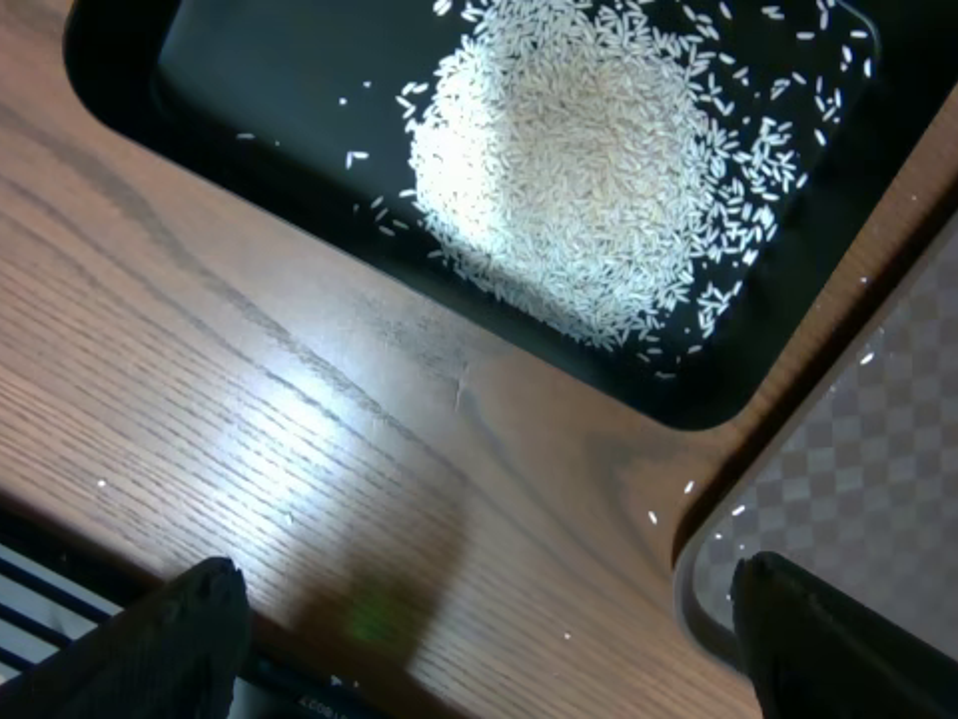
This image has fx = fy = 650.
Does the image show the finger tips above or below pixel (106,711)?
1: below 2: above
2
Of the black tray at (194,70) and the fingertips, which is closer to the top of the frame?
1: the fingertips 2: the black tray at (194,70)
2
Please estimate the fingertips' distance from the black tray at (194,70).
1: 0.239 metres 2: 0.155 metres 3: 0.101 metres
1
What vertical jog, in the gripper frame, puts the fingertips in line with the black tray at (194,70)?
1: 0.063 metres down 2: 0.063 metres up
2
